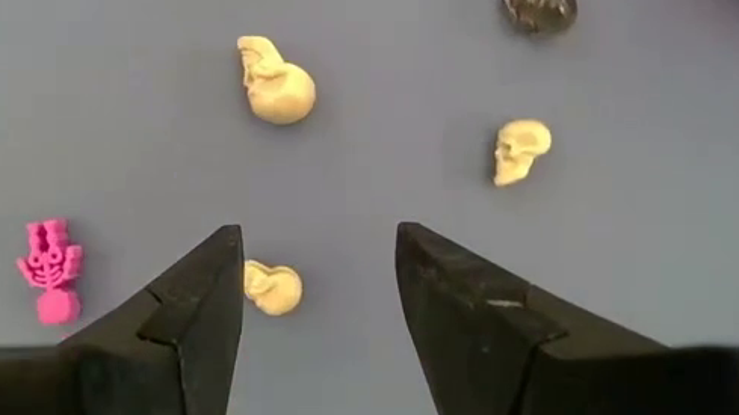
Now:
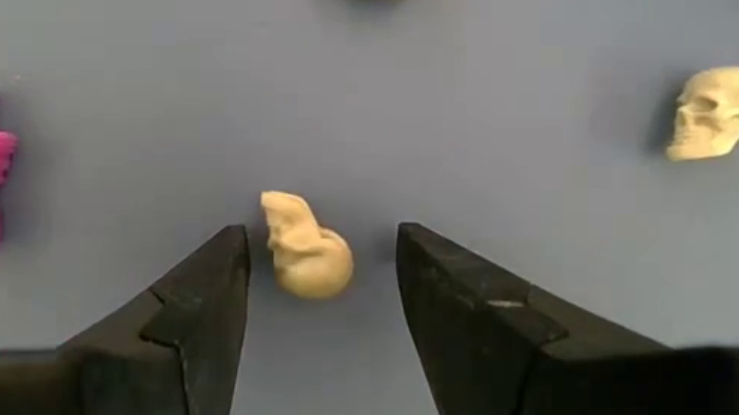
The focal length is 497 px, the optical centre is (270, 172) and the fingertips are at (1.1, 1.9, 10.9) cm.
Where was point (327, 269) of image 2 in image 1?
[284, 290]
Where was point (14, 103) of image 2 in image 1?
[79, 227]
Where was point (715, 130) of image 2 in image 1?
[514, 163]
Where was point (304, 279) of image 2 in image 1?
[265, 303]
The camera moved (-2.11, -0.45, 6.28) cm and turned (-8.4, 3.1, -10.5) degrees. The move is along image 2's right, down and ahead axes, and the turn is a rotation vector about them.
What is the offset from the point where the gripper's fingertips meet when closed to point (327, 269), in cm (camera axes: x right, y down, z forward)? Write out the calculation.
Same point in image 1: (284, 290)
Lens distortion: small
Corrected for the turn = (284, 290) rotated by (8.4, -3.1, 10.5) degrees = (243, 214)
Shift in x = 243 - 327 = -84 px
Pixels from centre = 243 - 270 = -27 px
Depth = (focal length * move right - pixels from centre * move ahead) / shift = (497 * (-2.11) - (-27) * 6.28) / (-84) = (-1048.67 - (-169.56)) / (-84) = -879.11 / (-84) = 10.5 cm
Right of the camera = (x - centre x) * depth / focal length = (327 - 270) * 10.5 / 497 = 1.2 cm
Down from the camera = (y - centre y) * depth / focal length = (269 - 172) * 10.5 / 497 = 2.0 cm
Offset = (right, down, depth) - fingertips = (1.2, 2.0, 10.5) - (1.1, 1.9, 10.9) = (0.1, 0.1, -0.4) cm
Between the fingers? yes
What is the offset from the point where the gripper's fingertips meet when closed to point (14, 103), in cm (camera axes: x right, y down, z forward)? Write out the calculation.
Same point in image 1: (79, 227)
Lens distortion: small
Corrected for the turn = (79, 227) rotated by (8.4, -3.1, 10.5) degrees = (47, 116)
Shift in x = 47 - 14 = 33 px
Pixels from centre = 47 - 270 = -223 px
Depth = (focal length * move right - pixels from centre * move ahead) / shift = (497 * (-2.11) - (-223) * 6.28) / 33 = (-1048.67 - (-1400.44)) / 33 = 351.77 / 33 = 10.7 cm
Right of the camera = (x - centre x) * depth / focal length = (14 - 270) * 10.7 / 497 = -5.5 cm
Down from the camera = (y - centre y) * depth / focal length = (103 - 172) * 10.7 / 497 = -1.5 cm
Offset = (right, down, depth) - fingertips = (-5.5, -1.5, 10.7) - (1.1, 1.9, 10.9) = (-6.6, -3.4, -0.2) cm
Between the fingers? no
